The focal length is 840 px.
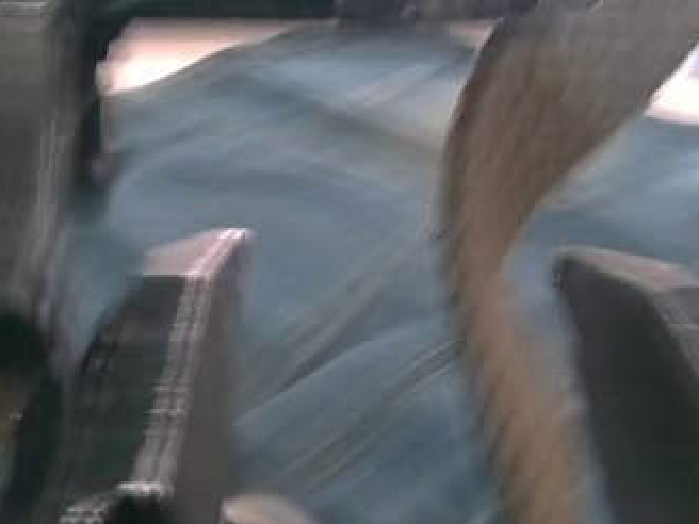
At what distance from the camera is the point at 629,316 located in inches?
3.25

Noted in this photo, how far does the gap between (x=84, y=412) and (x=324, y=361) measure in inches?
6.96

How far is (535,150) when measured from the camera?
0.111 meters

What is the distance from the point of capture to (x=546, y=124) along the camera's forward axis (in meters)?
0.109

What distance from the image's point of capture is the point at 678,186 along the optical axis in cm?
36.8

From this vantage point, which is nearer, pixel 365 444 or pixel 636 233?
pixel 365 444

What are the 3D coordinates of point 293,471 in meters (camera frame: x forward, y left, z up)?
(0.203, 0.013, -0.049)

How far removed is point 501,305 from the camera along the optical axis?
11.7 cm

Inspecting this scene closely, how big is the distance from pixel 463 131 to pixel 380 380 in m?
0.137

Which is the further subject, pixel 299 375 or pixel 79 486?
pixel 299 375

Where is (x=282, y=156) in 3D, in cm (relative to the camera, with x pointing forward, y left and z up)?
(34.7, 2.8, 4.4)

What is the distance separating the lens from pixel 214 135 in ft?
1.151

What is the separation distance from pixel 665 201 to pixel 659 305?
296mm

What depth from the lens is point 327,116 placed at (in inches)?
15.23

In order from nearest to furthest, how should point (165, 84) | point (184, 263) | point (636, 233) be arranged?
point (184, 263), point (636, 233), point (165, 84)

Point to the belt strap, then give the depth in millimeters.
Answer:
(561, 62), 105 millimeters

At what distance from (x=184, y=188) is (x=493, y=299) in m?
0.214

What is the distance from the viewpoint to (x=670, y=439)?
72 mm
